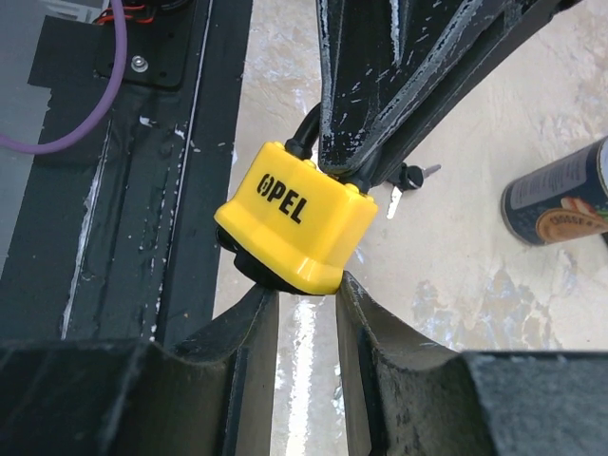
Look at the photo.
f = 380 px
The yellow plastic-cased padlock at (302,222) is approximately 4 centimetres in width.
Between the can at (558,203) and the yellow plastic-cased padlock at (302,222), the one more in the foreground is the yellow plastic-cased padlock.
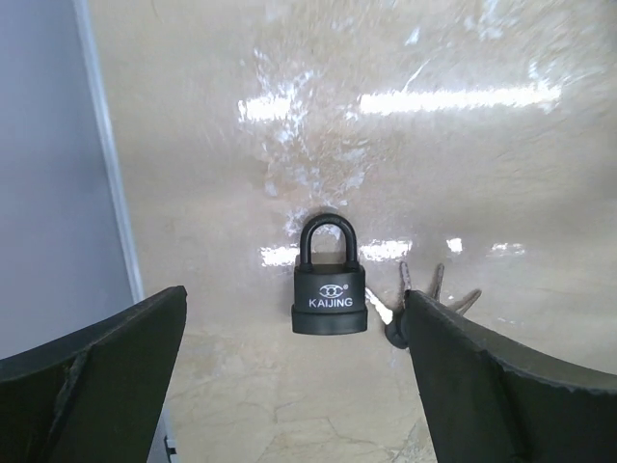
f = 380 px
The black padlock at (329,306) is approximately 5 centimetres in width.
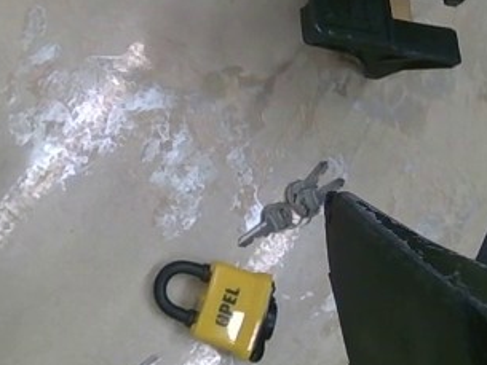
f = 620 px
The yellow OPEL padlock at (233,317) is approximately 4 centimetres in width.
